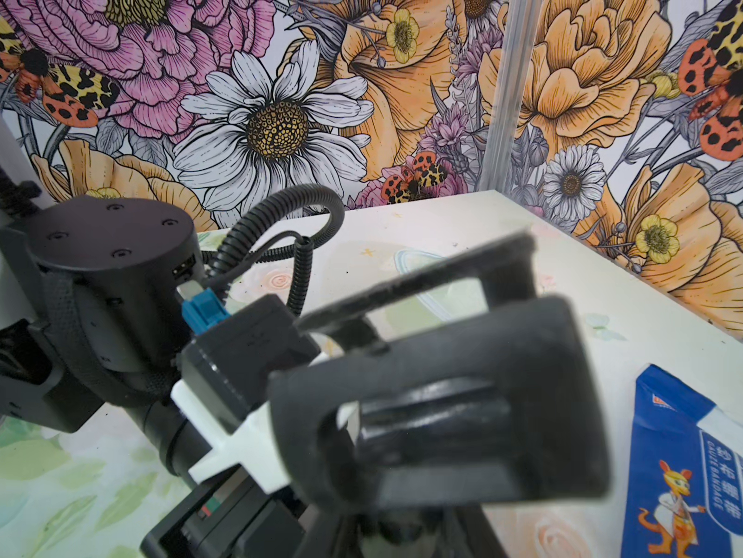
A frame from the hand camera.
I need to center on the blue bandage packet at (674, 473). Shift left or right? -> Should be right.
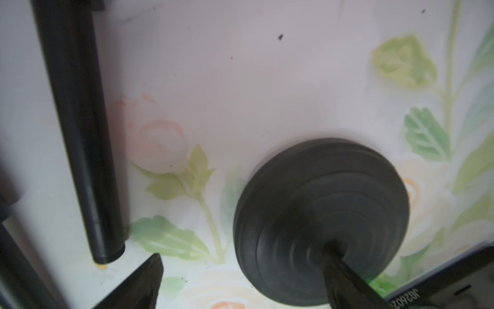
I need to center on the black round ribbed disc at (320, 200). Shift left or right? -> Should be right.
